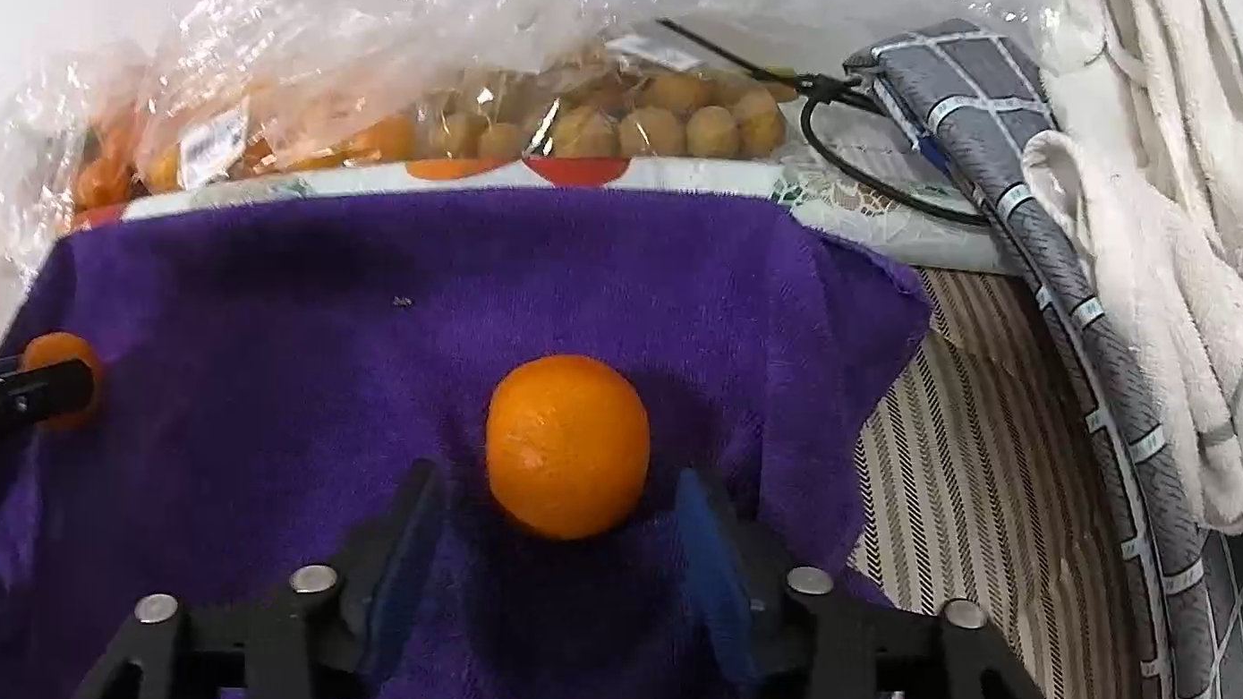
The camera is separated from the orange fruit at pixel (567, 428) by 0.109 metres.
Side to side, the width of the orange fruit at pixel (567, 428) is about 0.035 metres.
